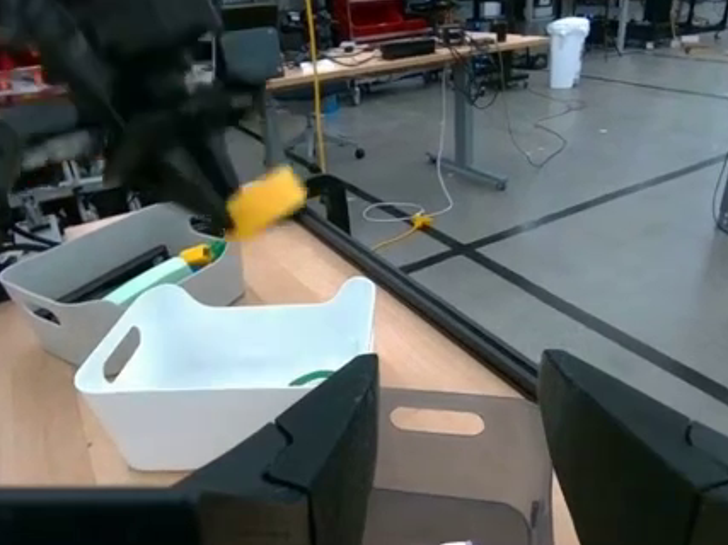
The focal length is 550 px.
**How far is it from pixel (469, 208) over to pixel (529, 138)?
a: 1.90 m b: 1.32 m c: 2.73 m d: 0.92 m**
b

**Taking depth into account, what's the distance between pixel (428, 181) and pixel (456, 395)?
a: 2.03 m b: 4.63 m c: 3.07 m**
c

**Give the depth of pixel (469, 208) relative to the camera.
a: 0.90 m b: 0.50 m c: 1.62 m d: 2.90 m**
d

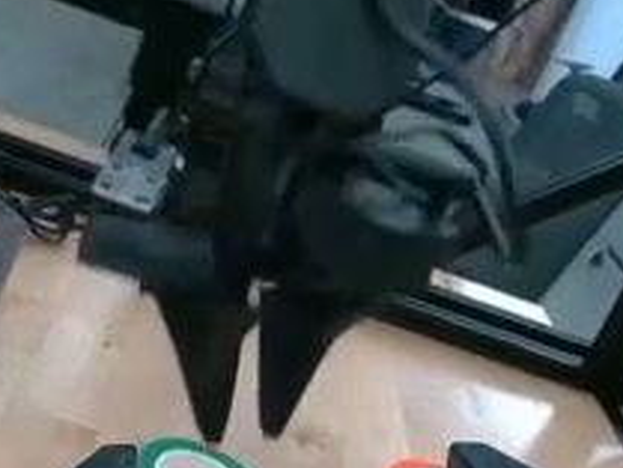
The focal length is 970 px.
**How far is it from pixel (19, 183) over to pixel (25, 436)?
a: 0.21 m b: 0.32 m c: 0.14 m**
b

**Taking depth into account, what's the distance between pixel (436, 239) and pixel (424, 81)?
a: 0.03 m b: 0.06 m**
b

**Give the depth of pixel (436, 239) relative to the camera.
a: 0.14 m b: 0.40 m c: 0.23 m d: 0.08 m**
b

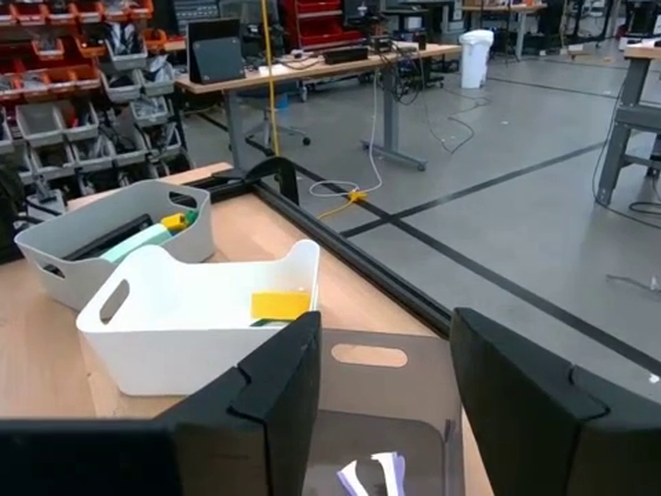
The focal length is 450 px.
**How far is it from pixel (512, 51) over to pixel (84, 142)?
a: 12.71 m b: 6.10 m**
b

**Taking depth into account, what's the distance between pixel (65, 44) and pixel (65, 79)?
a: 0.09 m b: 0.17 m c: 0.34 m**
b

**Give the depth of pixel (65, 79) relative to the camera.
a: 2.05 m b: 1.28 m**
a

